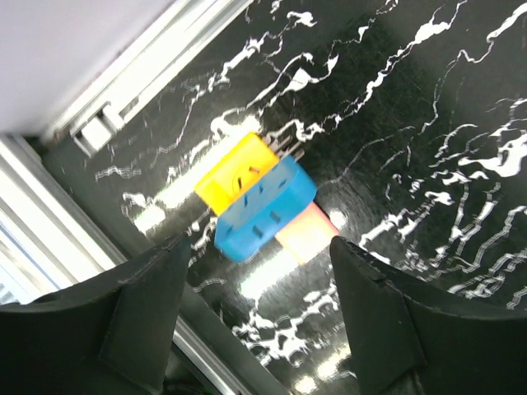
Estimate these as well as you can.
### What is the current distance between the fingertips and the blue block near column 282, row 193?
30 millimetres

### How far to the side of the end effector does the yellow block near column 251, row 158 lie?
8 millimetres to the left

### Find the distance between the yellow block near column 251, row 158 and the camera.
220 millimetres

